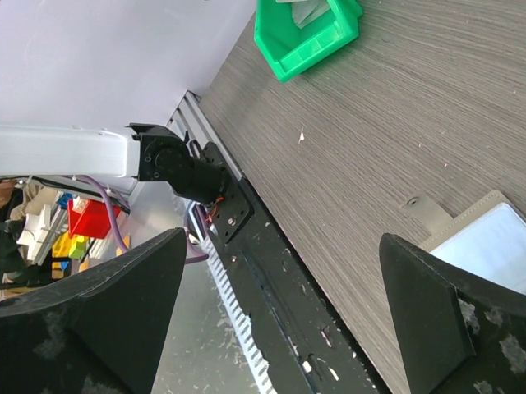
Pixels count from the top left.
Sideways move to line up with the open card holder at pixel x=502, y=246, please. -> 15.9 cm to the right.
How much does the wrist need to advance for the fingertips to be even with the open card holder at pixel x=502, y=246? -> Around 5.4 cm.
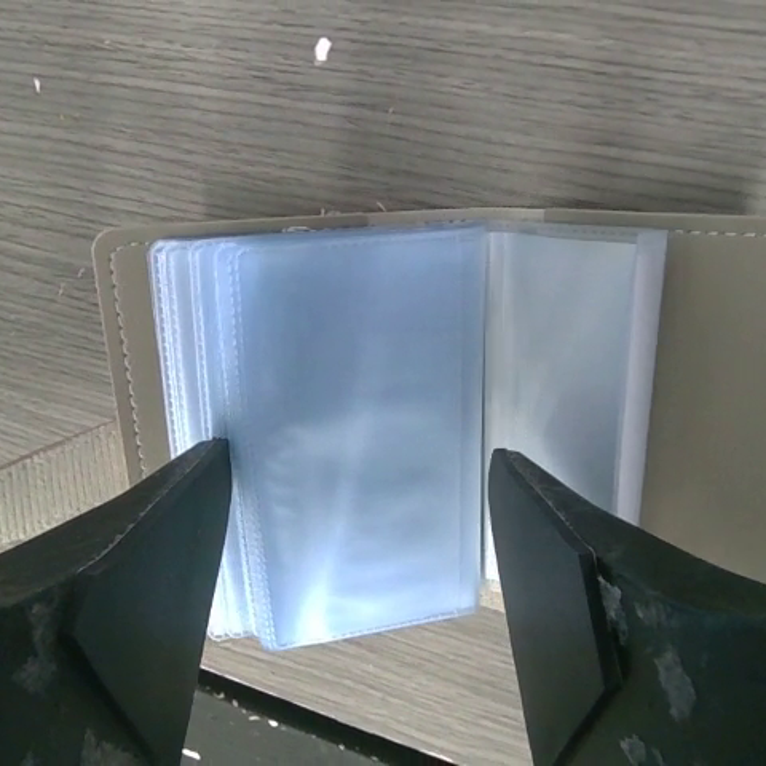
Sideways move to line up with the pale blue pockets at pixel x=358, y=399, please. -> 0.1 cm to the right.
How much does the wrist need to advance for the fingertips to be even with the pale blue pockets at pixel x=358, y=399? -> Around 0.9 cm.
